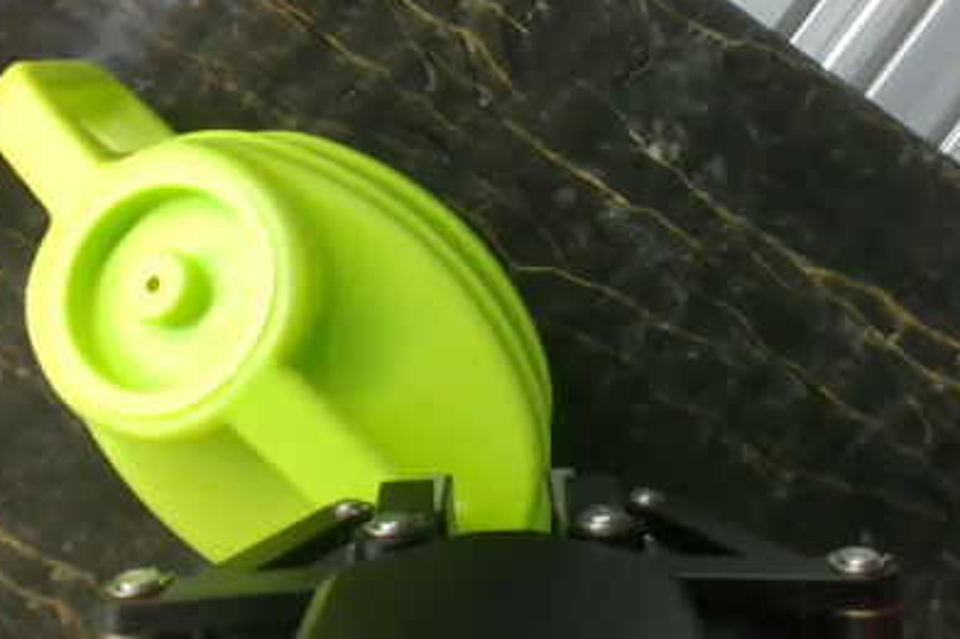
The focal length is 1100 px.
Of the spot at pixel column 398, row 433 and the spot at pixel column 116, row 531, the spot at pixel column 116, row 531 is lower.
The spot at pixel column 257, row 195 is 16.4 cm above the work surface.
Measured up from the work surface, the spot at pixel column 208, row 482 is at 15.5 cm.
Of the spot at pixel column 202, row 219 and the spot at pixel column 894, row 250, the spot at pixel column 202, row 219 is higher.
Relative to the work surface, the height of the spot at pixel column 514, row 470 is 14.1 cm.
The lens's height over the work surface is 46.9 cm.
